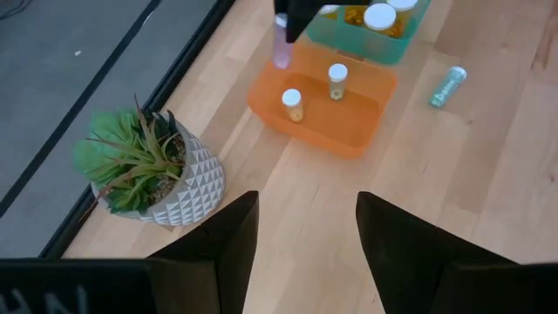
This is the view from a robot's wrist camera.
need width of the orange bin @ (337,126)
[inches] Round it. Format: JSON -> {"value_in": 5}
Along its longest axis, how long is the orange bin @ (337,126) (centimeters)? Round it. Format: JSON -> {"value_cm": 19}
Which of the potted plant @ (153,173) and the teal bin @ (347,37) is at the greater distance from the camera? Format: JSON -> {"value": "teal bin"}
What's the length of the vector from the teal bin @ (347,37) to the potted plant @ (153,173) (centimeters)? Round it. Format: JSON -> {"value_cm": 36}
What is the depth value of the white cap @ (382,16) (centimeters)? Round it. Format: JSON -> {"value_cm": 42}
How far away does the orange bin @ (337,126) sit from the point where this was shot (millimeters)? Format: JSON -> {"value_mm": 446}
